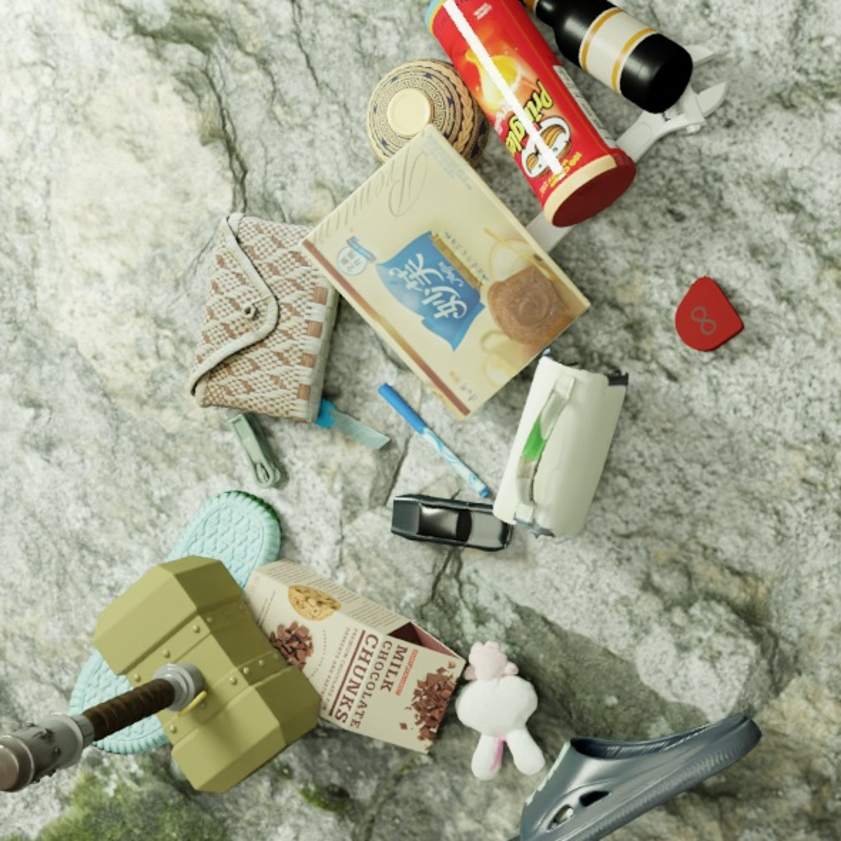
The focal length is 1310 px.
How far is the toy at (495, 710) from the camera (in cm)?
118.2
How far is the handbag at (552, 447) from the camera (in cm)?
108.7
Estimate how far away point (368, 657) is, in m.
1.163
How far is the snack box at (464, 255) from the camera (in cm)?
112.1
